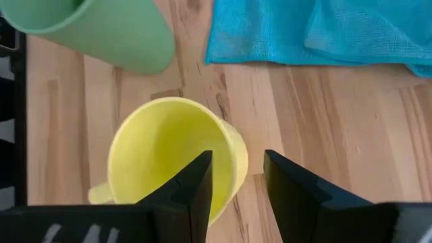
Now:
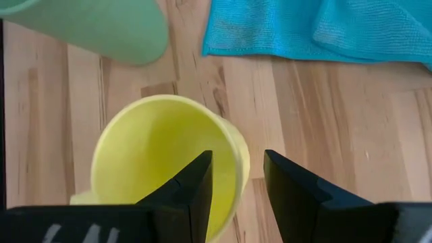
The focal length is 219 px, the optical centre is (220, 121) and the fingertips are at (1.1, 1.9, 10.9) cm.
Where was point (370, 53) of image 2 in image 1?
[356, 57]
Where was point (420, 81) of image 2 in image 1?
[403, 81]
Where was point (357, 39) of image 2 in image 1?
[344, 44]
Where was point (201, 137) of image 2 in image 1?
[204, 137]
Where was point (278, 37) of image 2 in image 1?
[273, 45]
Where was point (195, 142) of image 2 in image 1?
[199, 141]
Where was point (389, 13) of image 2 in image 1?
[370, 21]
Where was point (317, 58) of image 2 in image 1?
[309, 63]
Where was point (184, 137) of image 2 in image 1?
[190, 137]
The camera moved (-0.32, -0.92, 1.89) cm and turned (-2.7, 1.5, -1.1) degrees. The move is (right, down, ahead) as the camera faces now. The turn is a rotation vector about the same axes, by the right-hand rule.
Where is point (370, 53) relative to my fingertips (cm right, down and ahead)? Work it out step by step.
In image 1: (356, 57)
Lens distortion: small
Corrected for the turn = (356, 57) rotated by (2.7, -1.5, 1.1) degrees = (351, 49)
Disparity in x = 351 - 370 = -19 px
Pixels from centre = 351 - 220 = 131 px
Depth = (focal length * move right - pixels from centre * move ahead) / disparity = (219 * (-0.32) - 131 * 1.89) / (-19) = (-70.08 - 247.59) / (-19) = -317.67 / (-19) = 16.7 cm
Right of the camera: about 11.6 cm
Down from the camera: about -5.2 cm
Offset = (right, down, depth) - fingertips = (11.6, -5.2, 16.7) - (1.1, 1.9, 10.9) = (10.5, -7.1, 5.8) cm
Between the fingers? no
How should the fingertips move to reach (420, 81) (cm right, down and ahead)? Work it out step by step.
In image 1: (403, 81)
Lens distortion: small
Corrected for the turn = (403, 81) rotated by (2.7, -1.5, 1.1) degrees = (396, 75)
Disparity in x = 396 - 420 = -24 px
Pixels from centre = 396 - 220 = 176 px
Depth = (focal length * move right - pixels from centre * move ahead) / disparity = (219 * (-0.32) - 176 * 1.89) / (-24) = (-70.08 - 332.64) / (-24) = -402.72 / (-24) = 16.8 cm
Right of the camera: about 15.5 cm
Down from the camera: about -3.1 cm
Offset = (right, down, depth) - fingertips = (15.5, -3.1, 16.8) - (1.1, 1.9, 10.9) = (14.4, -5.0, 5.9) cm
Between the fingers? no
